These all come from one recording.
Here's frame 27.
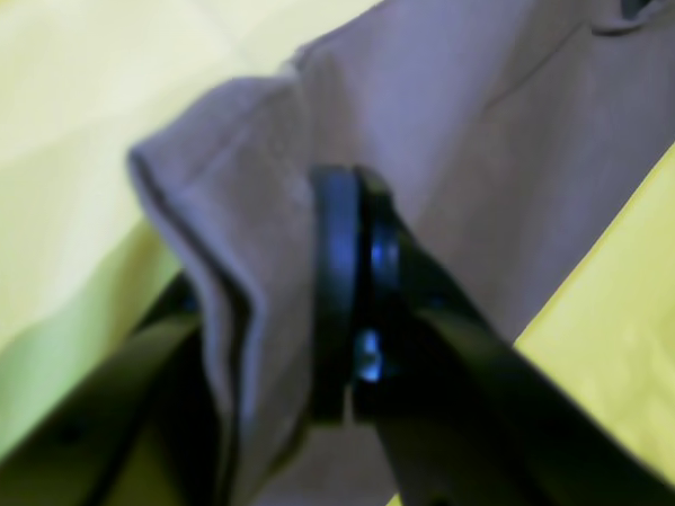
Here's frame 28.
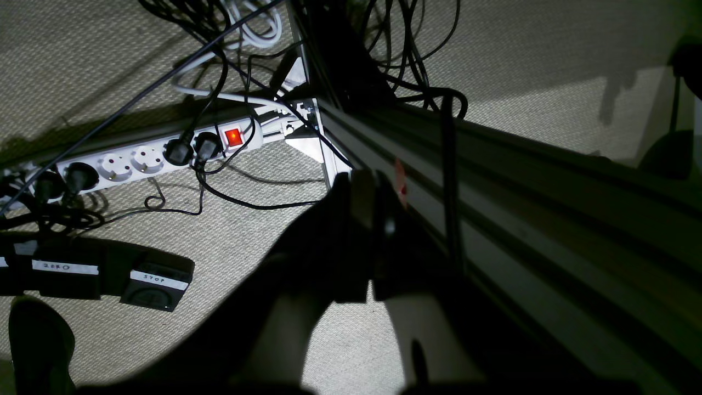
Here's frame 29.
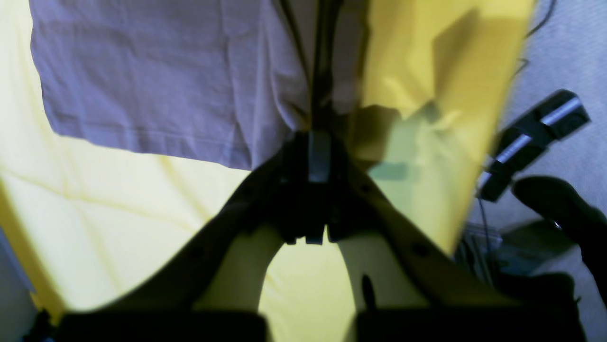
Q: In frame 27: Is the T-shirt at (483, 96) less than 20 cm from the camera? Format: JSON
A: {"estimate": false}
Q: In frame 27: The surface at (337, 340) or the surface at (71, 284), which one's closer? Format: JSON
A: {"estimate": "surface at (337, 340)"}
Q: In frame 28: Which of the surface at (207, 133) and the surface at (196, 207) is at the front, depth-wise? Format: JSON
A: {"estimate": "surface at (207, 133)"}
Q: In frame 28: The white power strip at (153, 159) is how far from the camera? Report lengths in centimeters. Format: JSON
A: {"estimate_cm": 44.7}
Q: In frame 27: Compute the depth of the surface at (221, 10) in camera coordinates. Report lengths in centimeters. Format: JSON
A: {"estimate_cm": 25.4}
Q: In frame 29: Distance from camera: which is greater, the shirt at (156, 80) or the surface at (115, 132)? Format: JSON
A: {"estimate": "surface at (115, 132)"}
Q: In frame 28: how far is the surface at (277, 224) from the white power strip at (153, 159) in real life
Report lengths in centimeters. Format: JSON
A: {"estimate_cm": 24.0}
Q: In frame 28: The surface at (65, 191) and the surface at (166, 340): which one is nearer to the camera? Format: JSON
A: {"estimate": "surface at (65, 191)"}
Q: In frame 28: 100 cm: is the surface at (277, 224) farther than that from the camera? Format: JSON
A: {"estimate": false}
